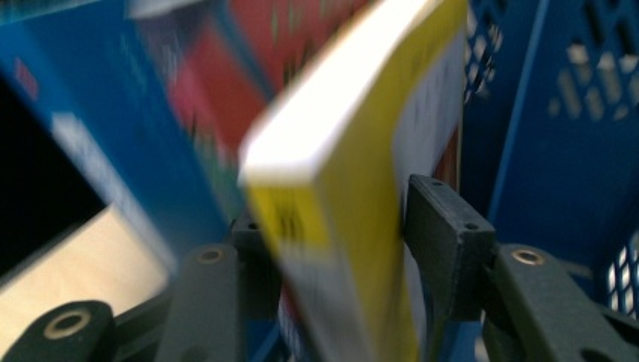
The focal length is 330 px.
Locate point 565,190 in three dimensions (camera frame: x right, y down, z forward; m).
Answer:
(0.181, 0.008, 0.238)

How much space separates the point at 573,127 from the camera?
0.211m

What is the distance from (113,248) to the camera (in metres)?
0.360

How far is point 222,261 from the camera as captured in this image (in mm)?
66

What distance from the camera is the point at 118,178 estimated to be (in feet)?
0.434

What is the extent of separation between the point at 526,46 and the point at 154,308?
22.9 cm

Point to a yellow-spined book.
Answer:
(362, 189)

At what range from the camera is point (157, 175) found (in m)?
0.140

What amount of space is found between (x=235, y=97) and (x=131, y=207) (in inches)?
3.39

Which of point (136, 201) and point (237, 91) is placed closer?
point (237, 91)

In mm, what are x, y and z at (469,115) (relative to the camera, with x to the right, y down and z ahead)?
(109, -47, 237)

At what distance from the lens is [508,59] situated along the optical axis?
203 mm

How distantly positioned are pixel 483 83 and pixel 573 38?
0.168ft

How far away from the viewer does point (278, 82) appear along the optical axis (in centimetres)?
9.1

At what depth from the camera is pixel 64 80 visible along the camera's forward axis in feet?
0.355

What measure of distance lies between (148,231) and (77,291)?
0.247m

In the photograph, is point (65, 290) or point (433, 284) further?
point (65, 290)

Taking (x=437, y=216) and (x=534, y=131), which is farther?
(x=534, y=131)
